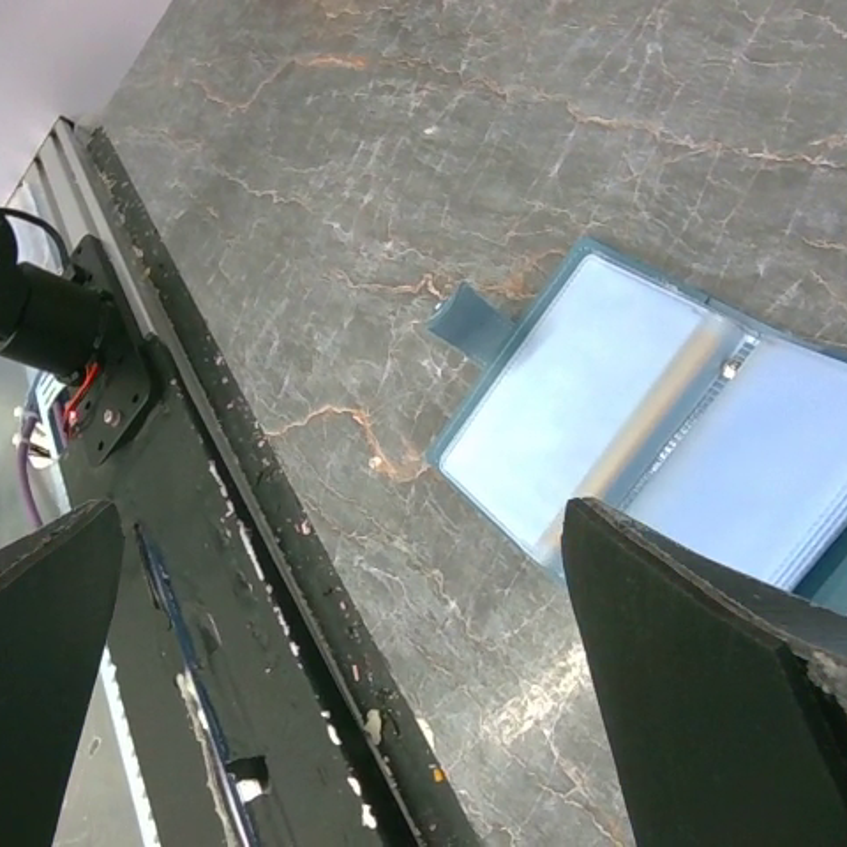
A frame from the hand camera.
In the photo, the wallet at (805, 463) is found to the right of the gripper.
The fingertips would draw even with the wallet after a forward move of 3.1 centimetres.
